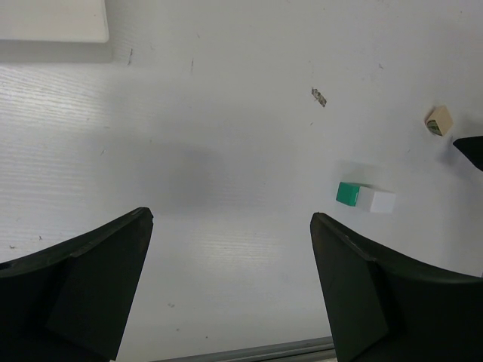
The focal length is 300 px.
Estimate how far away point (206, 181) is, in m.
0.362
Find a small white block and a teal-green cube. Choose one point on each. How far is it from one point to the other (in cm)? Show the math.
Small white block: at (373, 200), depth ≈ 40.1 cm
Teal-green cube: at (348, 192), depth ≈ 43.2 cm
Offset in the image plane ≈ 2.5 cm
Depth offset = 43.2 − 40.1 = 3.1 cm
Total distance = √(offset in the image plane² + depth offset²) = √(2.5² + 3.1²) = 4.0 cm
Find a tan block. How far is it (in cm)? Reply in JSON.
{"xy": [438, 122], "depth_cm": 47.0}
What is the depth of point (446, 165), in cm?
53.5
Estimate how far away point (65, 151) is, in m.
0.296
